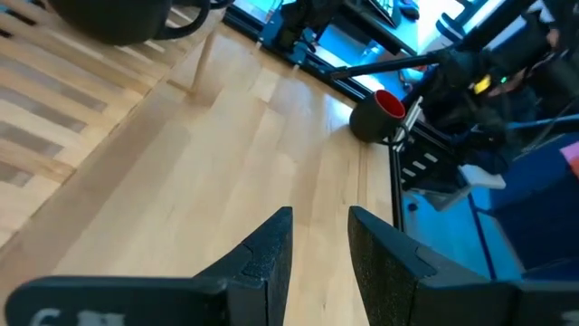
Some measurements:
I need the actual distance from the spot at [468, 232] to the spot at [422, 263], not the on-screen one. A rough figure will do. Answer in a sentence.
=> A straight line from the spot at [468, 232] to the spot at [422, 263] would be 2.65 m long.
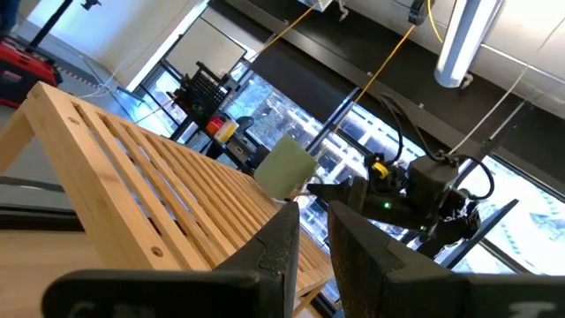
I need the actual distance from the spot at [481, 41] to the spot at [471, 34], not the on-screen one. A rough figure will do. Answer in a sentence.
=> A straight line from the spot at [481, 41] to the spot at [471, 34] would be 0.15 m long.
